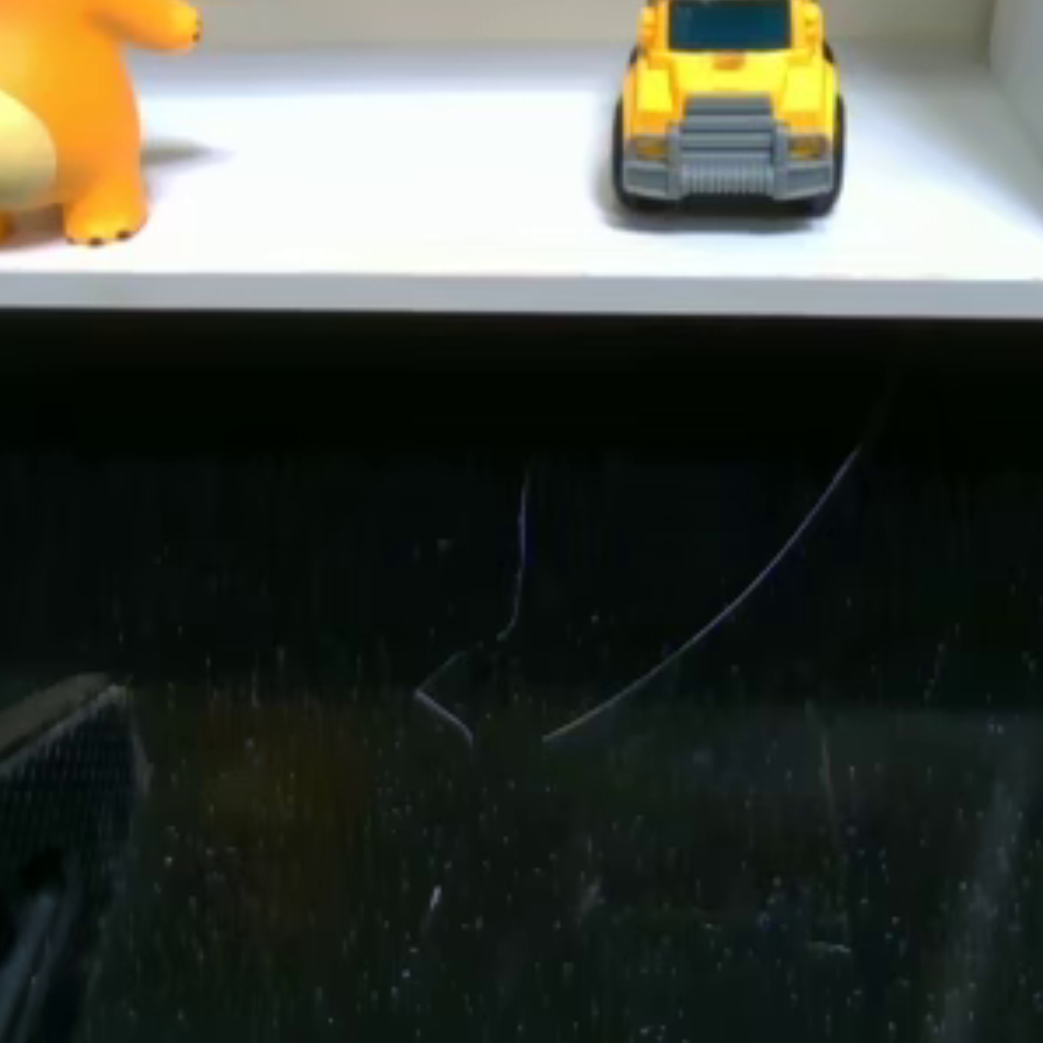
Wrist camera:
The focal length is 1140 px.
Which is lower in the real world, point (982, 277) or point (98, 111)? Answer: It's point (982, 277).
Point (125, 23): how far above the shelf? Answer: It's 5.5 cm up.
